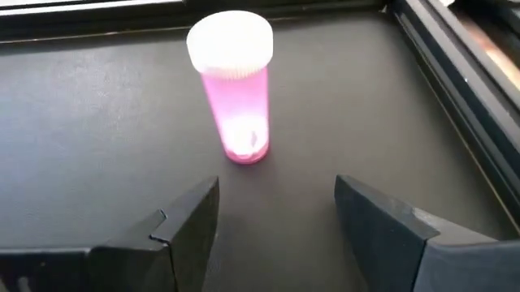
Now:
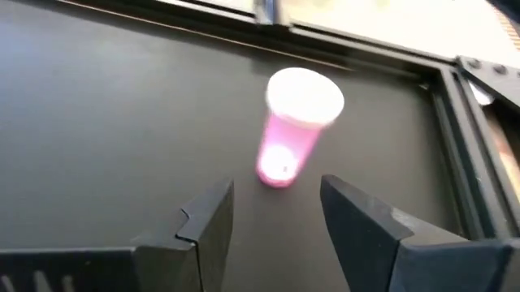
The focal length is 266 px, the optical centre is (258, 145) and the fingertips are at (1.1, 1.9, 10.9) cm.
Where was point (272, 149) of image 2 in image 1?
[229, 121]
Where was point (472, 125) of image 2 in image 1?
[446, 31]
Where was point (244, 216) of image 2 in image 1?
[223, 204]
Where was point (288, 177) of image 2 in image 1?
[261, 145]
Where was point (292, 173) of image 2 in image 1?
[265, 139]
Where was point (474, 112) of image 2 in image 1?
[443, 16]
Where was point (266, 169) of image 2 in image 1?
[233, 147]
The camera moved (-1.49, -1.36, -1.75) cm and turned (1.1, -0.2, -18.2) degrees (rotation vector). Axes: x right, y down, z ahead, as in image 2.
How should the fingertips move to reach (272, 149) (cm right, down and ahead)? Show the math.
Same point in image 1: (229, 121)
Lens distortion: small
Without the rotation = (229, 121) rotated by (-1.1, 0.2, 18.2) degrees = (238, 118)
Disparity in x = 238 - 272 = -34 px
Pixels from centre = 238 - 258 = -20 px
Depth = (focal length · move right - pixels from centre · move ahead) / disparity = (266 · (-1.49) - (-20) · (-1.75)) / (-34) = (-396.34 - 35) / (-34) = -431.34 / (-34) = 12.7 cm
Right of the camera = (x - centre x) · depth / focal length = (272 - 258) · 12.7 / 266 = 0.7 cm
Down from the camera = (y - centre y) · depth / focal length = (149 - 145) · 12.7 / 266 = 0.2 cm
From the fingertips = (right, down, depth) - fingertips = (0.7, 0.2, 12.7) - (1.1, 1.9, 10.9) = (-0.4, -1.7, 1.8) cm
Between the fingers? no
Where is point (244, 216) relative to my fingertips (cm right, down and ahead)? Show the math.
Same point in image 1: (223, 204)
Lens distortion: small
Without the rotation = (223, 204) rotated by (-1.1, 0.2, 18.2) degrees = (206, 195)
Disparity in x = 206 - 244 = -38 px
Pixels from centre = 206 - 258 = -52 px
Depth = (focal length · move right - pixels from centre · move ahead) / disparity = (266 · (-1.49) - (-52) · (-1.75)) / (-38) = (-396.34 - 91) / (-38) = -487.34 / (-38) = 12.8 cm
Right of the camera = (x - centre x) · depth / focal length = (244 - 258) · 12.8 / 266 = -0.7 cm
Down from the camera = (y - centre y) · depth / focal length = (216 - 145) · 12.8 / 266 = 3.4 cm
From the fingertips = (right, down, depth) - fingertips = (-0.7, 3.4, 12.8) - (1.1, 1.9, 10.9) = (-1.8, 1.5, 1.9) cm
Between the fingers? no
